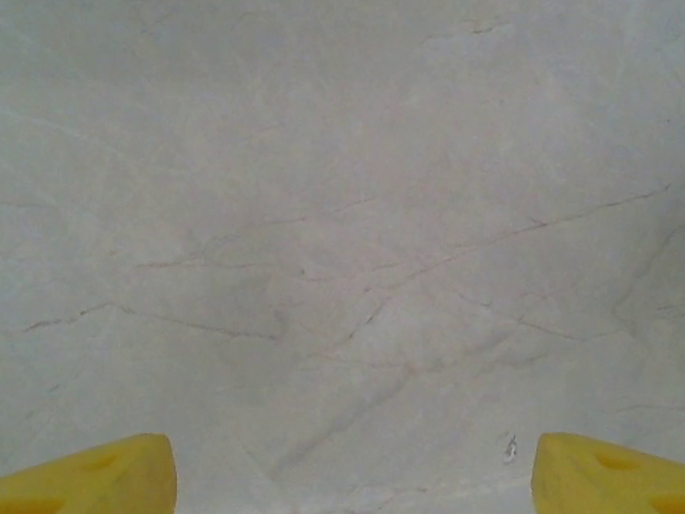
the spot at (387, 288) camera depth:
0.21m
the spot at (218, 129) depth value:
0.20m
distance from camera to the spot at (640, 218):
0.23m
the spot at (660, 155) depth from viewpoint:
0.23m
camera depth of the spot at (27, 109):
0.19m
direct distance the spot at (660, 155)–the spot at (283, 300):
0.17m
estimated depth of the spot at (336, 361):
0.21m
depth to the spot at (283, 300):
0.20m
